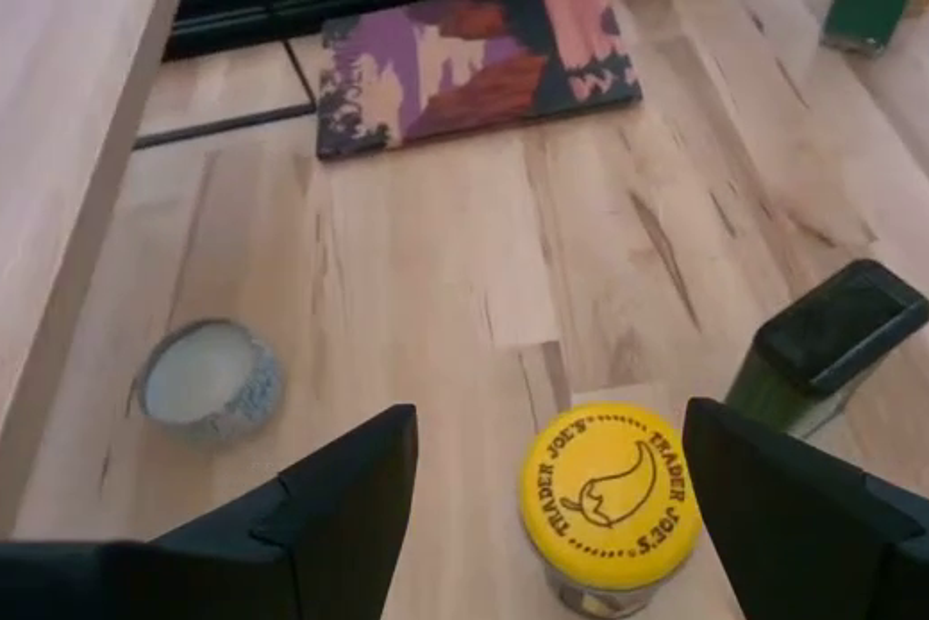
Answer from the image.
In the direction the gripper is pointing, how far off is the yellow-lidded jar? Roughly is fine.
~2cm
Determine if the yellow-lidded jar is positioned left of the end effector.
no
